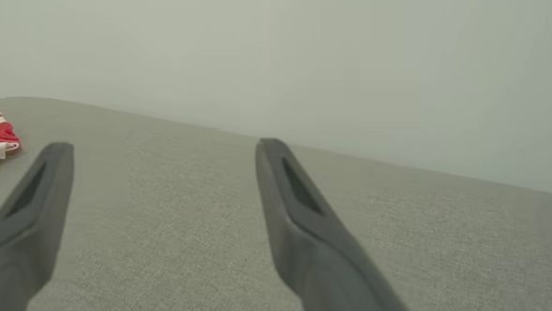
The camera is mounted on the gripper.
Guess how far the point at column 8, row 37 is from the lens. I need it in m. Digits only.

0.782

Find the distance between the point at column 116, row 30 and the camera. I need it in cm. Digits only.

69.4

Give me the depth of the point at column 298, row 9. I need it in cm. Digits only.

58.8

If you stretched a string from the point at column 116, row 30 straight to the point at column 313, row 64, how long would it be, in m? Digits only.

0.321

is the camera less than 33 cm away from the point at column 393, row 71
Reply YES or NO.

NO

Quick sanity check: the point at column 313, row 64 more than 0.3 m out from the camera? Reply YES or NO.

YES

